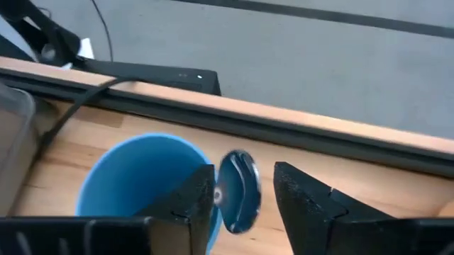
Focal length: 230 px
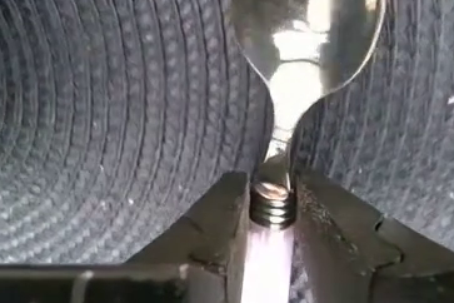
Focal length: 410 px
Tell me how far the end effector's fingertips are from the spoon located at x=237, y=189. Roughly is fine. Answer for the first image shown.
3 cm

